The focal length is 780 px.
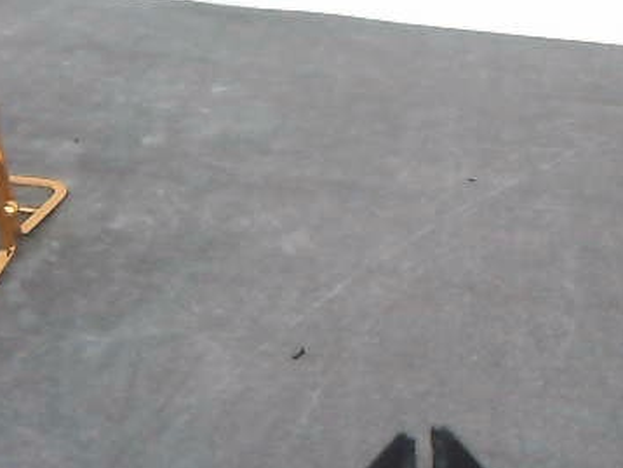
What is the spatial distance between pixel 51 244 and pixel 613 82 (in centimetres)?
42.9

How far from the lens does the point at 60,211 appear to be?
1.331ft

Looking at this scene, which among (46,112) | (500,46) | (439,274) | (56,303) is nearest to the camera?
(56,303)

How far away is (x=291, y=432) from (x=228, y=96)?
30.7 cm

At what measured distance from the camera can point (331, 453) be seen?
270 millimetres

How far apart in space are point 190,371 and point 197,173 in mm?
163

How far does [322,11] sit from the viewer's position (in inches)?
27.75

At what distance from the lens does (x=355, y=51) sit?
63.0 cm

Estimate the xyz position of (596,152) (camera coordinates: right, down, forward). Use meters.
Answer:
(0.180, -0.053, 0.484)

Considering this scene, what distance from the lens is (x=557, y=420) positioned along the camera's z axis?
282 millimetres

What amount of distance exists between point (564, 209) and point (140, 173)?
23.1 cm

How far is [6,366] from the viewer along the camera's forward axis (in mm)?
309

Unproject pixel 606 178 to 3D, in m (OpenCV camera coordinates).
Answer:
(0.175, -0.034, 0.453)

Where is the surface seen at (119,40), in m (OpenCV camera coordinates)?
(-0.140, -0.142, 0.619)

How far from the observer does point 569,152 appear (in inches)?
19.00

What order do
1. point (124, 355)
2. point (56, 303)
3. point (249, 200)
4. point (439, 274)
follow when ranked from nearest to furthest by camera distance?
point (124, 355) → point (56, 303) → point (439, 274) → point (249, 200)

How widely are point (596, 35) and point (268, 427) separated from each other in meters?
0.530

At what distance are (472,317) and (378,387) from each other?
0.206ft

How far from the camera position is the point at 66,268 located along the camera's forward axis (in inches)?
14.33

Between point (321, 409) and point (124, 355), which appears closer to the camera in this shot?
point (321, 409)

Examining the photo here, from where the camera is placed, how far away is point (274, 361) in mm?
311

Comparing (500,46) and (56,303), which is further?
(500,46)
